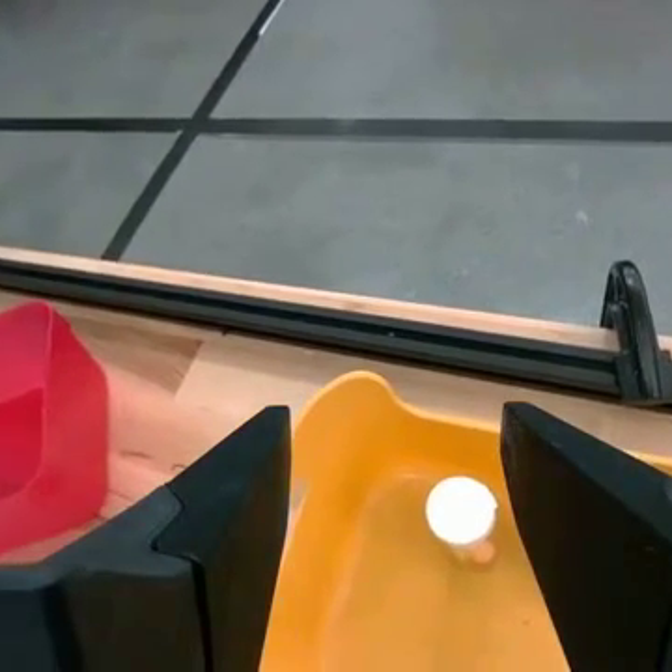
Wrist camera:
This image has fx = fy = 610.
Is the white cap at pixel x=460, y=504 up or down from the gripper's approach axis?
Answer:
In the end effector's frame, the vertical direction toward the white cap at pixel x=460, y=504 is down.
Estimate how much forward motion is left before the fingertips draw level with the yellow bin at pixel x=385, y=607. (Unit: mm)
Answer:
Roughly 124 mm ahead of the tips.
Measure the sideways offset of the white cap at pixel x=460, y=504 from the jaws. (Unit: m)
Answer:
0.031 m to the right.
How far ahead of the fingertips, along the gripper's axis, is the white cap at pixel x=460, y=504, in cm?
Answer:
Around 10.3 cm to go.
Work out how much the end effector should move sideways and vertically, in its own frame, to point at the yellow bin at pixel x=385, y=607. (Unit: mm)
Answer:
You'd move 5 mm to the right and 162 mm down.
